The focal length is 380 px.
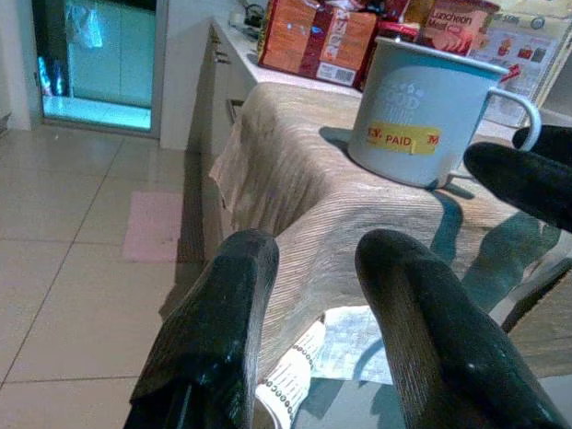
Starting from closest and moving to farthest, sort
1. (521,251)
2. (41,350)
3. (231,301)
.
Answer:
(231,301) < (521,251) < (41,350)

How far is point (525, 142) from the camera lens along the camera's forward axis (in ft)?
0.698

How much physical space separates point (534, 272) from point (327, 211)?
191 millimetres

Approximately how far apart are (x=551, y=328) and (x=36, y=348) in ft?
3.565

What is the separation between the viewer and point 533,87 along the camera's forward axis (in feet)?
1.974

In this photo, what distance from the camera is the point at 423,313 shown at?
65 millimetres

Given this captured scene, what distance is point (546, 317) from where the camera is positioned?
34.5 cm

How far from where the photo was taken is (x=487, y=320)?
0.212 feet

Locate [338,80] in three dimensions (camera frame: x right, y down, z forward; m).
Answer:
(0.089, -0.225, 0.630)

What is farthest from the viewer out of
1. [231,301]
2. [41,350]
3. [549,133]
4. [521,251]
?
[41,350]

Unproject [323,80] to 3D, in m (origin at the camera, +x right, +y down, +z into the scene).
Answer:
(0.064, -0.224, 0.627)

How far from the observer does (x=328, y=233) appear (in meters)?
0.218

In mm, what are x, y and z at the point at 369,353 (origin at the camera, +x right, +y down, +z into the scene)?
(63, 105, 282)

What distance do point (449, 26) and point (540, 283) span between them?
0.427 metres

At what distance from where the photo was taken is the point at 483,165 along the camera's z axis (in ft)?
0.693

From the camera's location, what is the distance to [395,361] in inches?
3.21

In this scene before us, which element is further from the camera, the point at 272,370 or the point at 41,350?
the point at 41,350

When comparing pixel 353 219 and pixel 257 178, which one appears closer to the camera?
pixel 353 219

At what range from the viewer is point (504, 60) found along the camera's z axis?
0.611m

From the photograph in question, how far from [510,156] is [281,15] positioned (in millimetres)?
478

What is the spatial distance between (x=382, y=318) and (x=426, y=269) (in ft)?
0.073

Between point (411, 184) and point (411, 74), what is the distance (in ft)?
0.231

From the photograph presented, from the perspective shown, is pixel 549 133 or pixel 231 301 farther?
pixel 549 133
